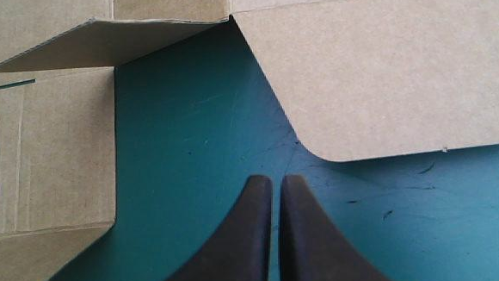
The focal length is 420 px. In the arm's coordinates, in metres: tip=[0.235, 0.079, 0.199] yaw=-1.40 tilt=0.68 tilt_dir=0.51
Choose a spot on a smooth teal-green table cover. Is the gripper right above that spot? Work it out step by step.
Smooth teal-green table cover: pixel (452, 221)
Spot straight below the gripper: (326, 210)
Gap right in the image ≈ 0.063 m
Gap up in the image ≈ -0.004 m
Image right, in the arm's axes = (cos(yaw), sin(yaw)) = (cos(-1.40), sin(-1.40)) = (0.170, -0.985)
Image up, in the arm's axes = (-sin(yaw), cos(yaw)) = (0.985, 0.170)
Move = gap right · image right + gap up · image up = 0.063 · (0.170, -0.985) + (-0.004) · (0.985, 0.170) = (0.007, -0.063) m
Goal = tip + move = (0.235, 0.079) + (0.007, -0.063) = (0.242, 0.016) m
Length of the move = √(0.007² + (-0.063)²) = 0.063 m
Lined up (within 0.02 m)? 0.063 ≥ 0.02, so no
